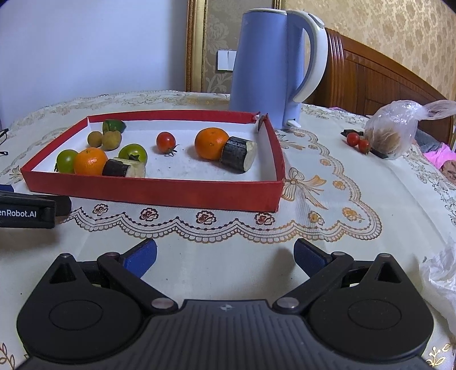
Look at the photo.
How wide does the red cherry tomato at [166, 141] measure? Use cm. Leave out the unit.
2.6
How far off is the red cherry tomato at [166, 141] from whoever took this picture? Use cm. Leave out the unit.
24.4
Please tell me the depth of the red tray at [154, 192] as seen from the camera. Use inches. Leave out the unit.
6.7
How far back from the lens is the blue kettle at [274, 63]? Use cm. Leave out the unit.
28.9
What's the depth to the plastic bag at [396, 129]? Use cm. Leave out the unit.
25.5
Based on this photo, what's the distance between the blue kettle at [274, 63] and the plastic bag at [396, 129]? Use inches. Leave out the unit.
9.0
